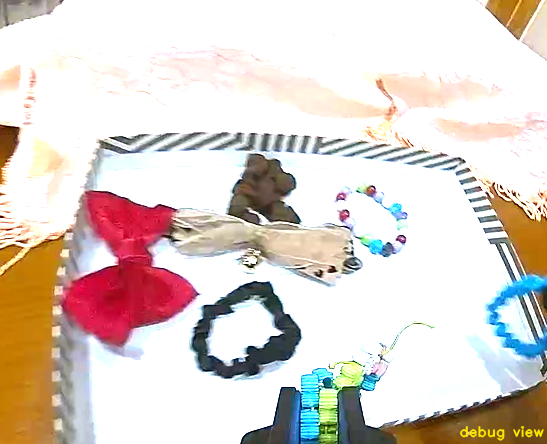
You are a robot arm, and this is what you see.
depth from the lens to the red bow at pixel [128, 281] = 9 inches.
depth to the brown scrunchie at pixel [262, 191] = 11 inches.
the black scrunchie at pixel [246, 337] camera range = 9 inches.
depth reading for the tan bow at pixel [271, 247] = 10 inches.
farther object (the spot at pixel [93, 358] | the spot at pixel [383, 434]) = The spot at pixel [93, 358].
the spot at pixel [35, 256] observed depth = 10 inches.
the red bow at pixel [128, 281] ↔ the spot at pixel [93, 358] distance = 2 inches.
